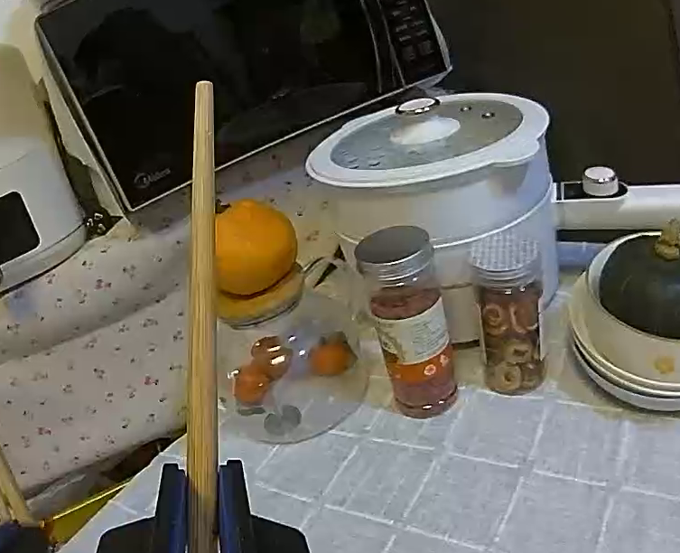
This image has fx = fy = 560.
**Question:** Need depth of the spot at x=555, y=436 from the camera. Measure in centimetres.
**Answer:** 39.2 centimetres.

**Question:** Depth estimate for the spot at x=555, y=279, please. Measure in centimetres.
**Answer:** 51.5 centimetres.

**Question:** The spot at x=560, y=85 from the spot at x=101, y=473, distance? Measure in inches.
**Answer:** 33.5 inches.

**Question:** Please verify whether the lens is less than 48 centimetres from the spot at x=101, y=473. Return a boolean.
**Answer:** False

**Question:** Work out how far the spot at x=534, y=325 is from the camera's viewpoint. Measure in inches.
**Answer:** 16.4 inches.

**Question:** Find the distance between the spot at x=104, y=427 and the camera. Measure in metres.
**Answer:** 0.641 metres.

